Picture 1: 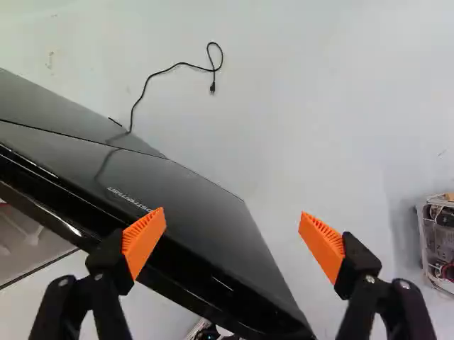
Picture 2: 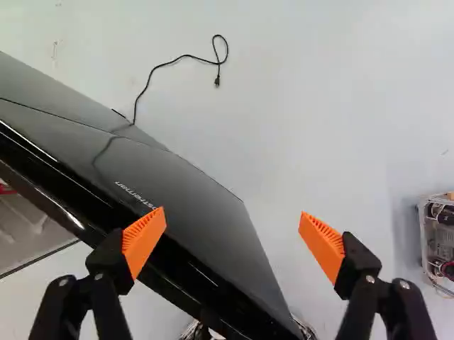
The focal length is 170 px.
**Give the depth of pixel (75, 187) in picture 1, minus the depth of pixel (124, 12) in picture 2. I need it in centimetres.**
-73.8

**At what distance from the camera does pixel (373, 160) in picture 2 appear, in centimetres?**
97.9

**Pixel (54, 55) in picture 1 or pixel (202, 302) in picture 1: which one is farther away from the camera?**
pixel (54, 55) in picture 1

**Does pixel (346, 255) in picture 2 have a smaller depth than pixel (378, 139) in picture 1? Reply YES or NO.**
YES

